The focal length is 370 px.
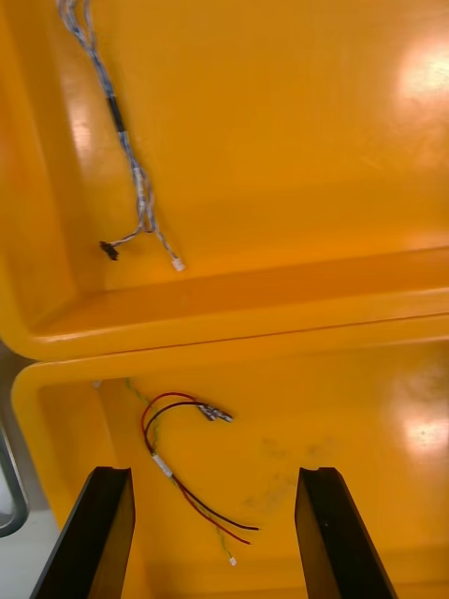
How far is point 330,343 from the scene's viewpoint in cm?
19.7

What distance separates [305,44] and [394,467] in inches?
12.20

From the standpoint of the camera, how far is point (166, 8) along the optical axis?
20.7cm

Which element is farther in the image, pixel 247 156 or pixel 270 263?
pixel 270 263

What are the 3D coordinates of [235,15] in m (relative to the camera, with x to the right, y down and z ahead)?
(0.011, -0.161, 0.207)

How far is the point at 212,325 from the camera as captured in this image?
0.647 feet

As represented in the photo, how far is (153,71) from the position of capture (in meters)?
0.217

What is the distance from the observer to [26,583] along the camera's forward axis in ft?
1.177

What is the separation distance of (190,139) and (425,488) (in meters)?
0.325

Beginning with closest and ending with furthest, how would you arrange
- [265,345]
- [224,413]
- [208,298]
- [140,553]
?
[265,345] < [208,298] < [224,413] < [140,553]

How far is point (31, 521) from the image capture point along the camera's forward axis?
335 mm

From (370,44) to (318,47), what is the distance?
0.030 m

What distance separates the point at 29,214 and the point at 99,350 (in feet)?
0.304

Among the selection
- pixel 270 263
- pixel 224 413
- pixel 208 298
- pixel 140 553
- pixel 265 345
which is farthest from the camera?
pixel 140 553

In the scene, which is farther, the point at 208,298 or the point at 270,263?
the point at 270,263

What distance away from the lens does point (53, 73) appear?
0.722 feet

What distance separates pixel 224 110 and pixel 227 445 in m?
0.243

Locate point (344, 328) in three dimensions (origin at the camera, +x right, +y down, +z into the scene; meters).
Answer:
(0.067, 0.015, 0.194)

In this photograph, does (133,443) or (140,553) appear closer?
(133,443)

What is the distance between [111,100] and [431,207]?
20.9cm

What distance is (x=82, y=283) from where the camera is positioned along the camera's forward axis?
0.259m

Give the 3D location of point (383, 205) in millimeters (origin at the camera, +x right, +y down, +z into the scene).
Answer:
(107, -60, 235)

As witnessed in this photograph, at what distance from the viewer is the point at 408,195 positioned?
23.3 cm
